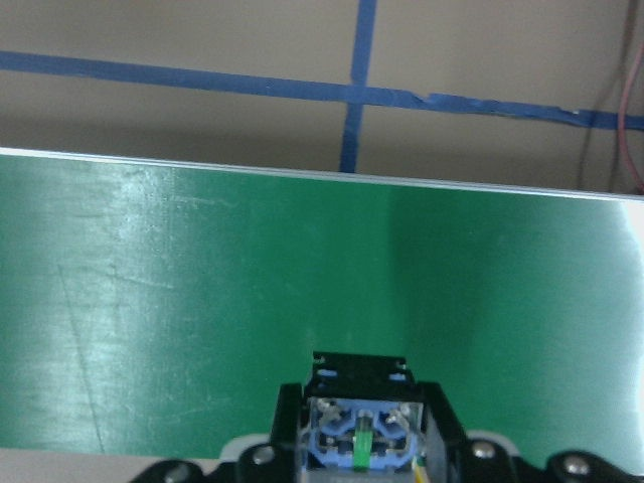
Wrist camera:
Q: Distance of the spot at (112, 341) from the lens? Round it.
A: 23 cm
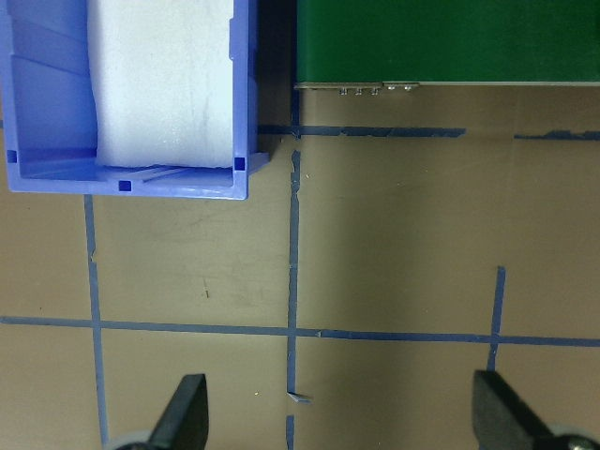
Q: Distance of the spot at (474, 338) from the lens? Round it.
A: 52 cm
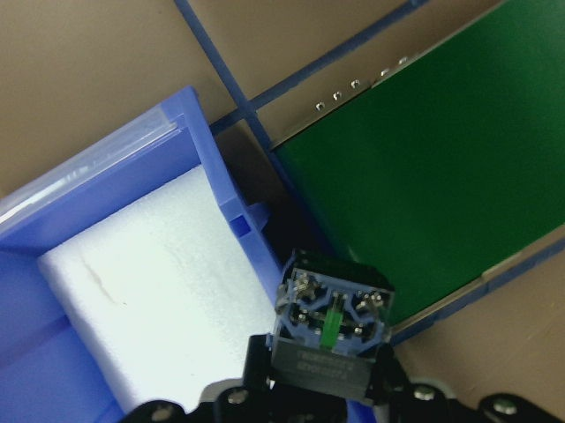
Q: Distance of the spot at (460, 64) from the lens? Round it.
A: 28 cm
